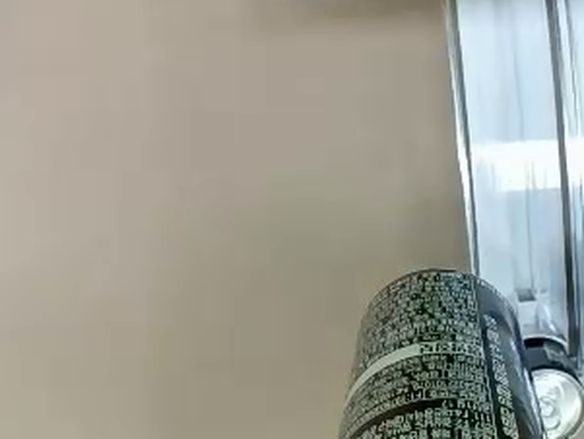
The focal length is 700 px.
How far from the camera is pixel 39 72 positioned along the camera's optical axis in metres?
0.577

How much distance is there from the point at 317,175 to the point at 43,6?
0.928ft

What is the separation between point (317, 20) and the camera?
518 mm

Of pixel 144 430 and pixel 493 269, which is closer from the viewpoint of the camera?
pixel 493 269

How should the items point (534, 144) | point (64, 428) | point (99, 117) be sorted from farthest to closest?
1. point (64, 428)
2. point (99, 117)
3. point (534, 144)

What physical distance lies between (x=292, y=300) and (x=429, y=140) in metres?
0.163

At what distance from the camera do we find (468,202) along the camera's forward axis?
0.503m

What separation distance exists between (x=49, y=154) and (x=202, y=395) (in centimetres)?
24.4

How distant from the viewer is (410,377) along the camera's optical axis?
153 mm

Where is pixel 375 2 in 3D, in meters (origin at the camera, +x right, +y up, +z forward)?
(0.058, 0.162, 0.506)

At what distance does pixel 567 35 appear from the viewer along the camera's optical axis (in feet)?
1.547

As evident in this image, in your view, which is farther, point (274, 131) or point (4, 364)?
point (4, 364)

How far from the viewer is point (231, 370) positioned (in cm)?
56.9

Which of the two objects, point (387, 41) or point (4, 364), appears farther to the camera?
point (4, 364)

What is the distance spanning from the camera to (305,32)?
1.708ft

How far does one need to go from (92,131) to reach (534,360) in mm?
390

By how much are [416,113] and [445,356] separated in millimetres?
371

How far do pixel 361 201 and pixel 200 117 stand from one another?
142 millimetres

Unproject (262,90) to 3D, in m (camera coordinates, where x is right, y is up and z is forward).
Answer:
(-0.023, 0.099, 0.534)

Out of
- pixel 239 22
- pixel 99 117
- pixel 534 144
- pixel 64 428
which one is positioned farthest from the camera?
pixel 64 428

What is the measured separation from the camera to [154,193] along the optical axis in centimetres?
56.6

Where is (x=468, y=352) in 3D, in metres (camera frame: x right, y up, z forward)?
(0.042, -0.032, 0.163)

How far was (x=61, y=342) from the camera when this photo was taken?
0.605 metres
